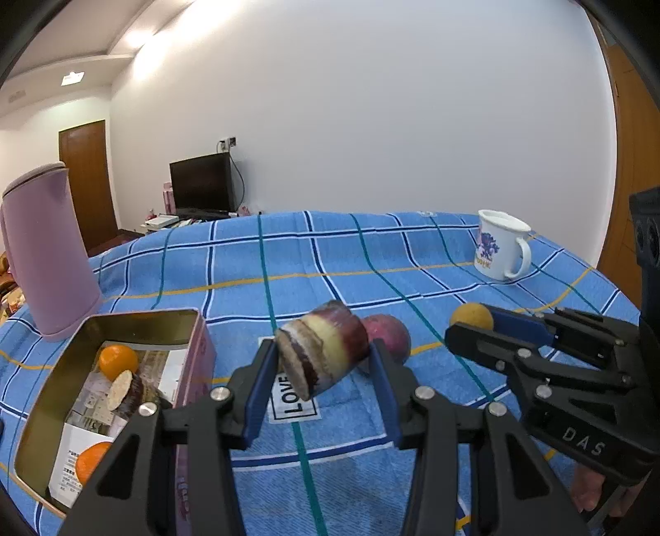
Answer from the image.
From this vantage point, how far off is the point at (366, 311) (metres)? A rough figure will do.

The point at (366, 311) has a depth from the camera of 0.27 metres.

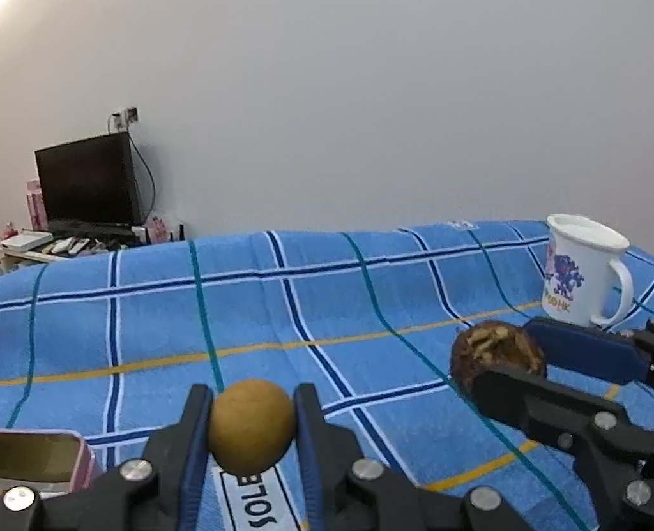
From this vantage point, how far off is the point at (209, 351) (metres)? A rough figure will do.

The point at (209, 351) has a depth from the camera of 0.29 metres.

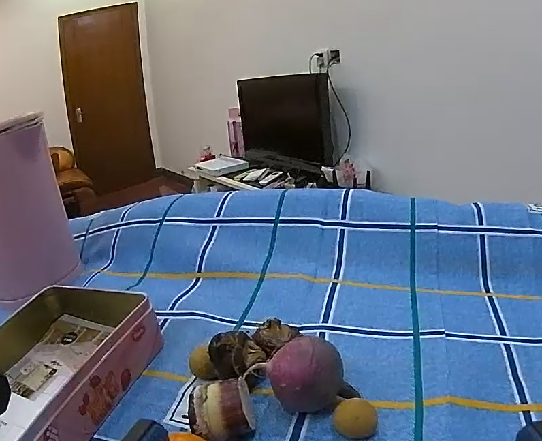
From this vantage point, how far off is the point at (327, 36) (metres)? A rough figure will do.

The point at (327, 36) has a depth from the camera of 1.89 metres.

